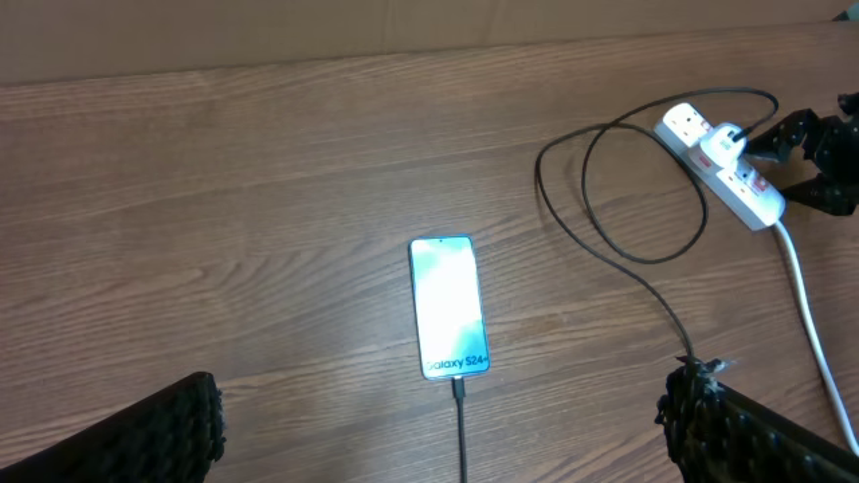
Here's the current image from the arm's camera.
A point one quarter of the way from the white plug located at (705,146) toward the phone lies on which side of the white plug, right or left?
A. right B. left
Answer:
B
Would shifting the white plug to the left, in the camera's view, reduce its clearance from the phone?
A. yes B. no
Answer:
A
